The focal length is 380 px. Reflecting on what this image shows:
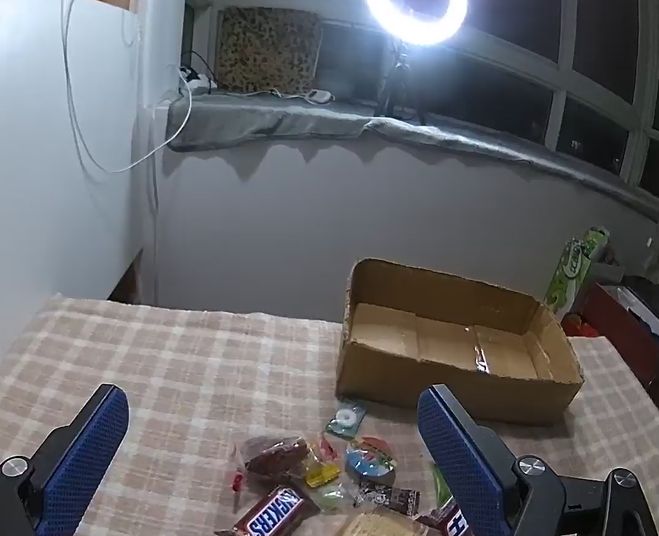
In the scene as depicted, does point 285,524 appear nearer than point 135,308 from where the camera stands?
Yes

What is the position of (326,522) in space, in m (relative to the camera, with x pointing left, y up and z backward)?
(-0.004, -0.178, -0.223)

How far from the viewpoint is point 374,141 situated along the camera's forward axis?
75.2 centimetres

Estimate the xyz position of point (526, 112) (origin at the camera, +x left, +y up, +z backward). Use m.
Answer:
(-0.949, 0.724, -1.497)

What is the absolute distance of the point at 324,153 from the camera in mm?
751

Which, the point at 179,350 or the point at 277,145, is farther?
the point at 277,145

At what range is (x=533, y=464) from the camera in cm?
7.0

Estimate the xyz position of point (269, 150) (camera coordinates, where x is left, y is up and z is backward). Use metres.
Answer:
(0.117, 0.240, -0.734)

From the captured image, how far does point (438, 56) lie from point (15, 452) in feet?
5.590

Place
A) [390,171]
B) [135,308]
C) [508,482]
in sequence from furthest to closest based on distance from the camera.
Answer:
[390,171], [135,308], [508,482]

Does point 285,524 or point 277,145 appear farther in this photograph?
point 277,145

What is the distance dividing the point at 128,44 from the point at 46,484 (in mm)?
723

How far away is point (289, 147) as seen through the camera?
28.96 inches

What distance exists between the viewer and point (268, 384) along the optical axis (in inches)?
13.24

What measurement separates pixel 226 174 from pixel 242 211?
89mm

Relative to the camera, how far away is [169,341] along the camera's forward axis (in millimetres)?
359

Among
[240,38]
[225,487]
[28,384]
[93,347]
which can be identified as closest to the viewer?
[225,487]

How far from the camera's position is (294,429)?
29.5cm

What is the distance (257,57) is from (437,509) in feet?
4.567

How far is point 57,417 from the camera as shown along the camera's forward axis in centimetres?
24.0

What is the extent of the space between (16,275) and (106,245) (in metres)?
0.276

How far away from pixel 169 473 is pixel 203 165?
2.077 ft

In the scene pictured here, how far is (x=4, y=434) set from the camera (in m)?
0.204
